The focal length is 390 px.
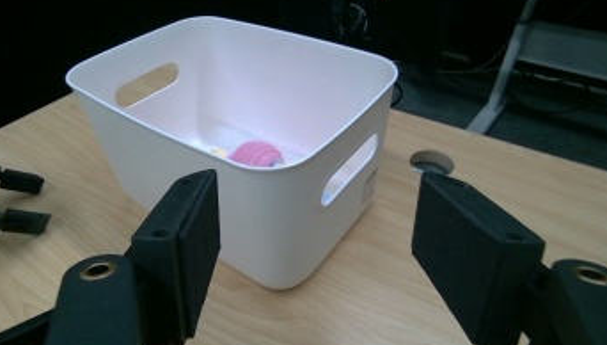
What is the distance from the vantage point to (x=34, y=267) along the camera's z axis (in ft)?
1.167

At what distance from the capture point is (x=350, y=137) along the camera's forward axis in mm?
271

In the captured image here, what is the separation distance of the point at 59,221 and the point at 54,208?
0.025 metres

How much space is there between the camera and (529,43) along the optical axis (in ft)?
4.925

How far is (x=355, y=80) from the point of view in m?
0.366

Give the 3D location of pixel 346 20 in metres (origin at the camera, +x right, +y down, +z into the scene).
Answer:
(0.202, -0.713, 1.851)

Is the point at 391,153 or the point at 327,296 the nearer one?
the point at 327,296

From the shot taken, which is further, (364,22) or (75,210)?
(364,22)

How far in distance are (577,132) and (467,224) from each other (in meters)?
1.855

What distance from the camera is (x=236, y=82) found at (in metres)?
0.463

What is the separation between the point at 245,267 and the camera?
0.319 meters

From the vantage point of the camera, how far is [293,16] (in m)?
1.500

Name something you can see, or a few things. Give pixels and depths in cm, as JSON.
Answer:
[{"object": "pink ball", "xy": [256, 155], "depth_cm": 42.7}]

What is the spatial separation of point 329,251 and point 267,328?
0.279 feet

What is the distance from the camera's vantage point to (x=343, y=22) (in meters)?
1.841

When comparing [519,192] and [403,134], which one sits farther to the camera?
[403,134]

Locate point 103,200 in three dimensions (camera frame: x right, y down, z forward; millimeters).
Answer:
(-226, 31, 423)

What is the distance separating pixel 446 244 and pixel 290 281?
9.42 inches
